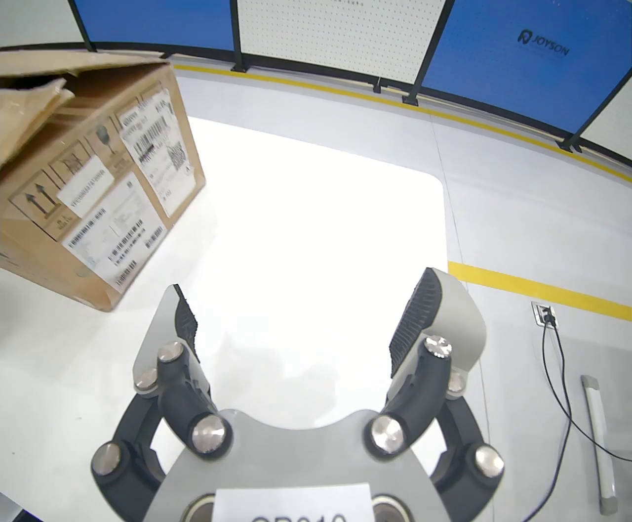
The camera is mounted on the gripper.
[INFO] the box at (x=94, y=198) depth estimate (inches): 8
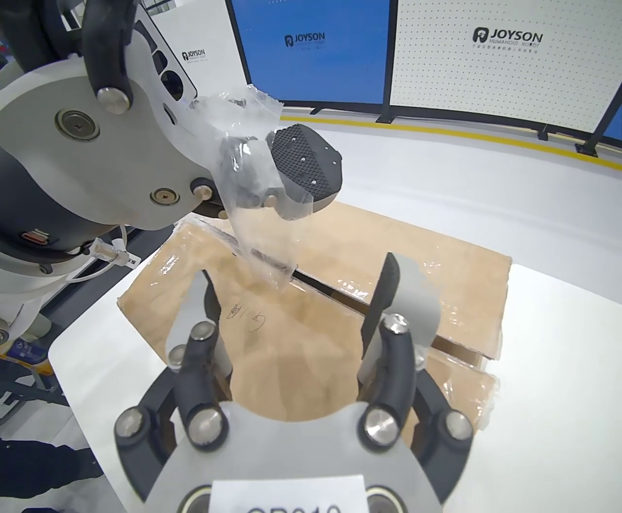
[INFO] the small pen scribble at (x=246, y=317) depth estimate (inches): 8
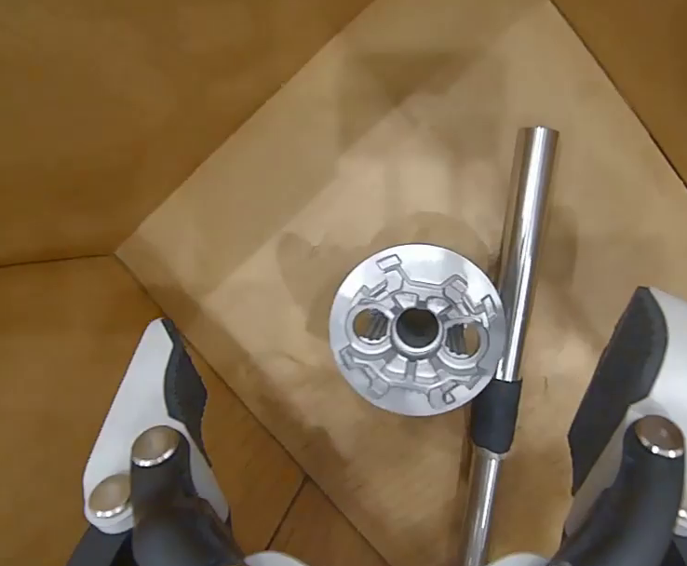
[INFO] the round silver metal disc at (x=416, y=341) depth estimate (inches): 6
